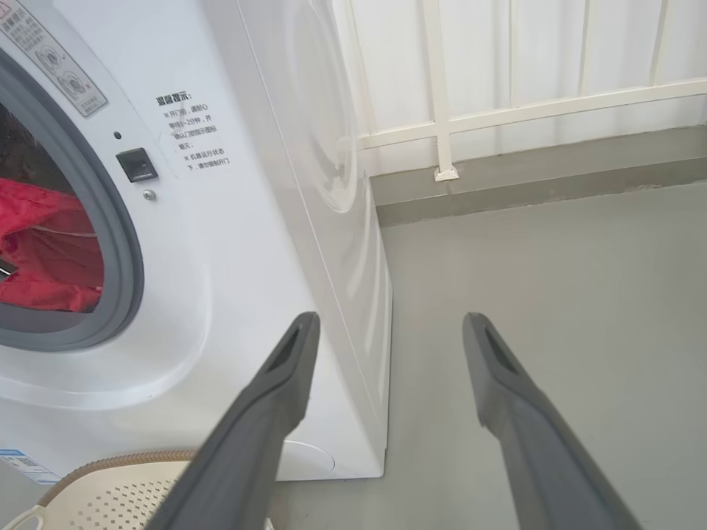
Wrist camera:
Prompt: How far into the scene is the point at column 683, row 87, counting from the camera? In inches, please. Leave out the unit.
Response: 37.6

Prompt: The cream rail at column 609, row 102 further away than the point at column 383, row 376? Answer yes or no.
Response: yes

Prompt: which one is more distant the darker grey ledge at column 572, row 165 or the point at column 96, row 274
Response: darker grey ledge at column 572, row 165

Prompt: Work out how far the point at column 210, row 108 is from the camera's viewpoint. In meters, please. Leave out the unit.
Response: 0.228

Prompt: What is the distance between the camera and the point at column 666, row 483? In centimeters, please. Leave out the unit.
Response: 38.9

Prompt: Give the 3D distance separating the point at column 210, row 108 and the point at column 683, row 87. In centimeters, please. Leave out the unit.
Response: 130.5

